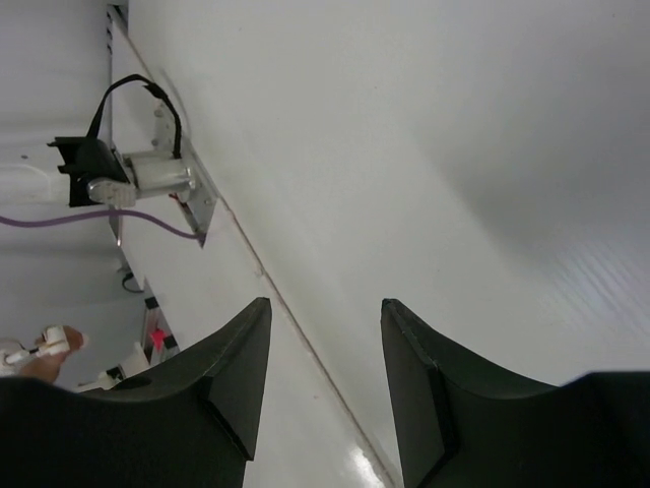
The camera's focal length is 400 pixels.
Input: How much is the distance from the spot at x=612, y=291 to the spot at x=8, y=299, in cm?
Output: The segment joining the spot at x=612, y=291 and the spot at x=8, y=299 has a length of 151.4cm.
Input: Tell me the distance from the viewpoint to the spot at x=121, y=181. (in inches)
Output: In camera coordinates, the spot at x=121, y=181 has a depth of 20.2in.
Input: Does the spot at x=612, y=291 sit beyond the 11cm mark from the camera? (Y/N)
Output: Y.
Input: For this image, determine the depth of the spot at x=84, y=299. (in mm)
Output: The z-distance from the camera to the spot at x=84, y=299 is 1414mm.
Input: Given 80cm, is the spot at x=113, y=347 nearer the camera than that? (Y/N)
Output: N.
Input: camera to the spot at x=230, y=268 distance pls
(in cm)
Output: The estimated depth of the spot at x=230, y=268 from the camera is 57.8cm.
